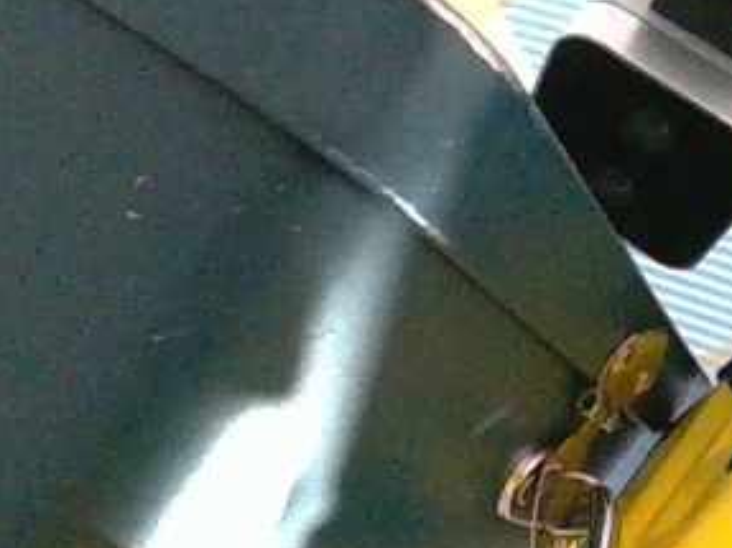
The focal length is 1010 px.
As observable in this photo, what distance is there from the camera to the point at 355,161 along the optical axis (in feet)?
0.27

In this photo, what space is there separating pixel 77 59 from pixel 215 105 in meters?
0.01

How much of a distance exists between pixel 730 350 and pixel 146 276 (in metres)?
0.61

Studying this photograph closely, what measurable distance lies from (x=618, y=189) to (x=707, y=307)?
0.49m

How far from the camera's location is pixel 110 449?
83 mm

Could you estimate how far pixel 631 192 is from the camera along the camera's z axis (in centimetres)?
18.1

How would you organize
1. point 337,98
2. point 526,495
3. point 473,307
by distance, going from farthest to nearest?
1. point 526,495
2. point 473,307
3. point 337,98

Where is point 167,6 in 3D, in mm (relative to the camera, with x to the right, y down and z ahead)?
(-17, -23, 86)

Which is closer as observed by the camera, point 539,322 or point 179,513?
point 179,513

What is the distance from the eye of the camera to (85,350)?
0.274 feet

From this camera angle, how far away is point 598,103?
17.0cm

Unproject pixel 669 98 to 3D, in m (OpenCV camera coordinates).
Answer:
(0.049, -0.028, 0.160)

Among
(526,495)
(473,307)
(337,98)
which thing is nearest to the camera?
(337,98)

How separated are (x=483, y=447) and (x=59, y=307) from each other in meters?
0.06

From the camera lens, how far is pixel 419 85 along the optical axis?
0.08 meters

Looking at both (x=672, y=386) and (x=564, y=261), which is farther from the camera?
(x=672, y=386)

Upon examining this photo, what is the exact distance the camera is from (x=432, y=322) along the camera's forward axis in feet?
0.32

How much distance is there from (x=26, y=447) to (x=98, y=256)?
0.055 ft

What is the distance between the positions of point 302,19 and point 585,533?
8.0cm

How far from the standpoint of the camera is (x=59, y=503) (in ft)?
0.27

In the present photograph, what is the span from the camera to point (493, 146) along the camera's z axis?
92 mm

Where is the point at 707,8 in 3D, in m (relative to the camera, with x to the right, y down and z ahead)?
(0.054, -0.042, 0.157)
